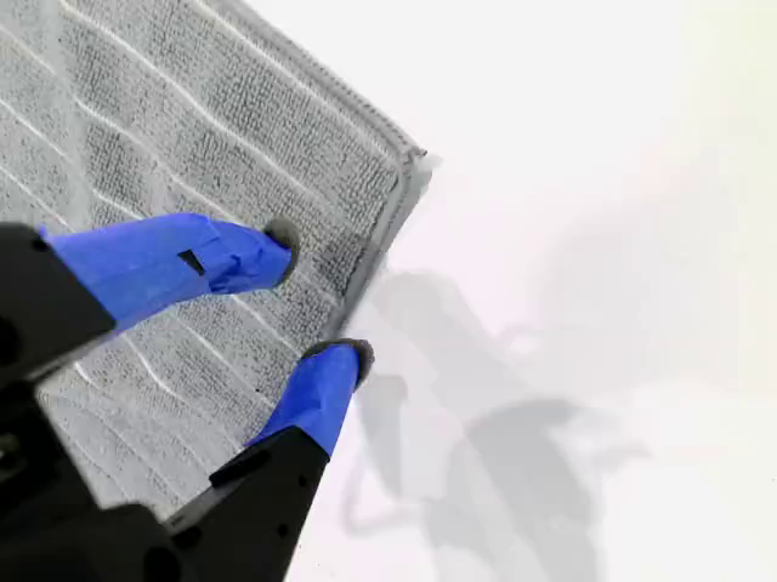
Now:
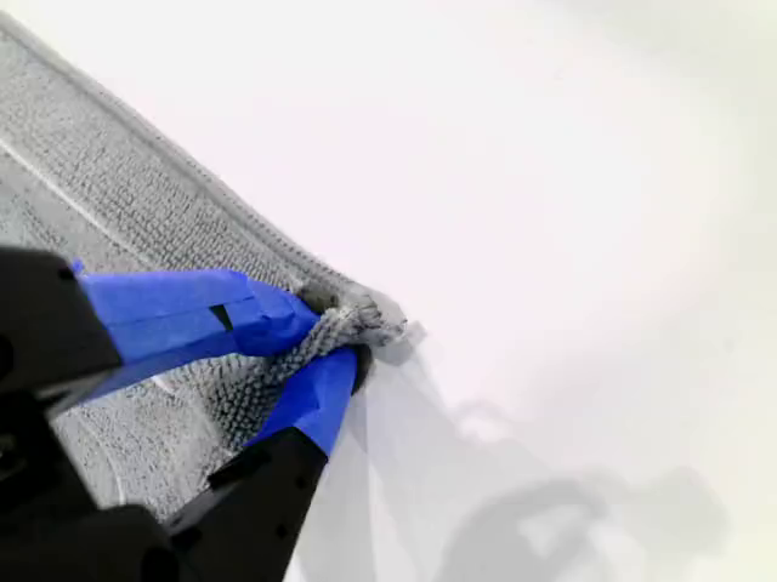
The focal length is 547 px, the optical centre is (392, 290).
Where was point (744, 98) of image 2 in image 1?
out of view
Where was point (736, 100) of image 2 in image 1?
out of view
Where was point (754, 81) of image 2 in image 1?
out of view
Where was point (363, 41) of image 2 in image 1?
out of view
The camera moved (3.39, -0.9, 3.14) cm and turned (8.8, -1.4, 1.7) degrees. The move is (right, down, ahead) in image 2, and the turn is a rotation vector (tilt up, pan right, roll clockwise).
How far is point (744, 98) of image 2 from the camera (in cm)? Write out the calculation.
Match in image 1: out of view, so can't triangulate
Depth ≈ 15.0 cm
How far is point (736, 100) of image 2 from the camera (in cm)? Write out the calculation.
Match in image 1: out of view, so can't triangulate
Depth ≈ 15.0 cm
